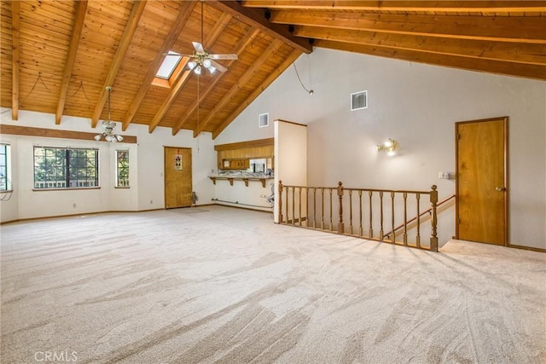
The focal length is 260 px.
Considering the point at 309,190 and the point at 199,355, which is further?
the point at 309,190

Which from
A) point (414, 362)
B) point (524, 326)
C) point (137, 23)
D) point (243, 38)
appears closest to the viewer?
point (414, 362)

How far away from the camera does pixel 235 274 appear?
327 cm

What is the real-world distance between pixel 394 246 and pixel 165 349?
3.78 meters

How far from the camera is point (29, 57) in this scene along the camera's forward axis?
5512mm

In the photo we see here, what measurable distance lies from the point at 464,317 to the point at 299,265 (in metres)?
1.83

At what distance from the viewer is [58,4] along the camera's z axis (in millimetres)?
4750

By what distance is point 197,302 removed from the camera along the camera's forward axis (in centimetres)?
257

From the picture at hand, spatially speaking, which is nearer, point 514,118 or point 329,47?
point 514,118

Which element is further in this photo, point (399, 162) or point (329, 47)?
point (329, 47)

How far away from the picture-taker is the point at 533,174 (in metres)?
4.16

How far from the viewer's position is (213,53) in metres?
6.68

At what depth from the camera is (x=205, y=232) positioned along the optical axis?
560cm

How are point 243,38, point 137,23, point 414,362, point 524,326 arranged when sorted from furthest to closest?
point 243,38, point 137,23, point 524,326, point 414,362

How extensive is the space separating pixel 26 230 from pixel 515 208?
9662 mm

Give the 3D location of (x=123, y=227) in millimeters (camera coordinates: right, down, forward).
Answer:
(-3567, 1077, 6250)

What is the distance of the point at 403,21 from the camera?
3.85 metres

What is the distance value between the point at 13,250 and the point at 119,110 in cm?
482

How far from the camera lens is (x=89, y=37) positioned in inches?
213

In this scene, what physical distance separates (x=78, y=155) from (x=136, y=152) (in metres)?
1.59

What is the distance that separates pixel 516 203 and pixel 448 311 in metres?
3.19

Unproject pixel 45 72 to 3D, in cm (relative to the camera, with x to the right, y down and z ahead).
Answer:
(-520, -250, 600)

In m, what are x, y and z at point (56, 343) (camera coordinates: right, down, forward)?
(-1.63, 1.22, 1.98)
